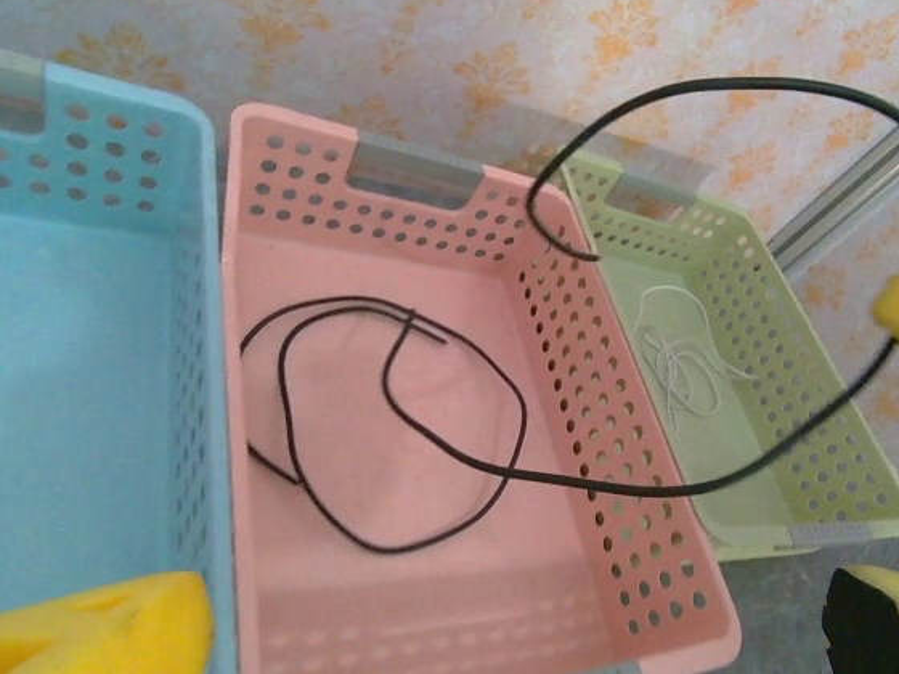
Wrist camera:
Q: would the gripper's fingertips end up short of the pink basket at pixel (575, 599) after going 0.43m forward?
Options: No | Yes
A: No
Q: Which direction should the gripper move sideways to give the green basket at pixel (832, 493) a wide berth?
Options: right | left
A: left
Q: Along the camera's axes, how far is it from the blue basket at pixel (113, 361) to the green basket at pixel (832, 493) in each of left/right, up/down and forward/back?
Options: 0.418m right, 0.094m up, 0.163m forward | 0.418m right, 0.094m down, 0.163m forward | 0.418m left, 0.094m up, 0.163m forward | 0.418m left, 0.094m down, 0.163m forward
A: 0.418m right, 0.094m down, 0.163m forward
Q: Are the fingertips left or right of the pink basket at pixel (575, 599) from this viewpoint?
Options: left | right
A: left
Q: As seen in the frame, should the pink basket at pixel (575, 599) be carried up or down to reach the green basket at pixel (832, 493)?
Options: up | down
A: up
